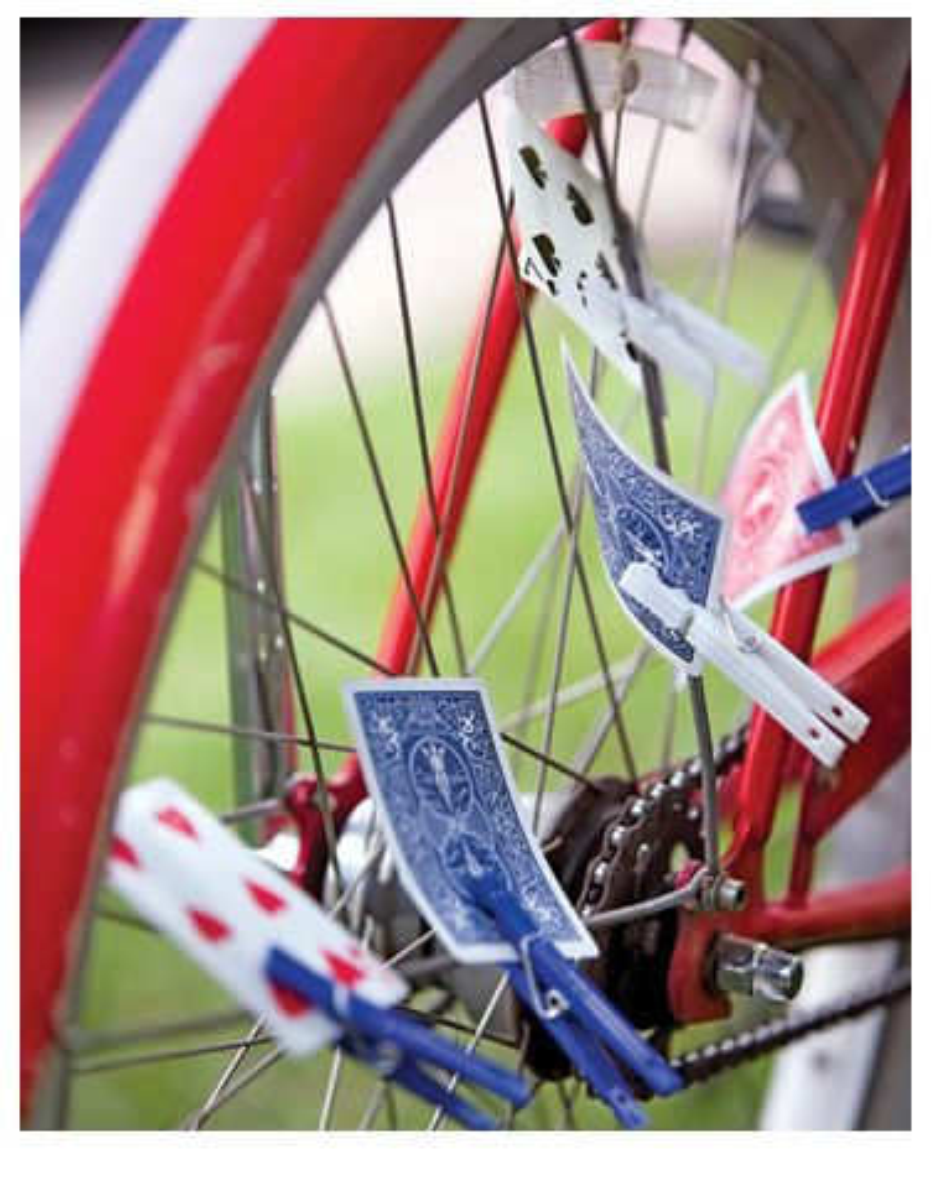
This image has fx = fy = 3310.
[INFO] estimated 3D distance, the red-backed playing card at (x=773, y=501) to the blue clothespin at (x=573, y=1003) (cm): 23.0
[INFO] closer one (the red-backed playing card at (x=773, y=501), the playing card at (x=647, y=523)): playing card
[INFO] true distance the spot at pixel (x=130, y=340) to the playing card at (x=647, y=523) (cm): 16.9
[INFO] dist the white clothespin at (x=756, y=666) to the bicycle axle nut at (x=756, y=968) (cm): 10.9
